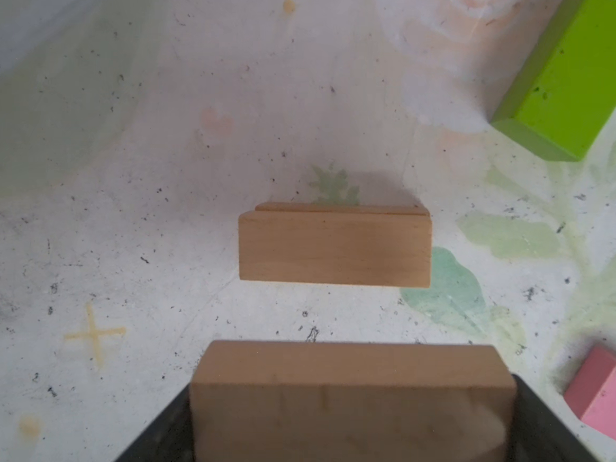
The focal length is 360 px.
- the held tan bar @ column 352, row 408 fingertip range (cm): 1.4
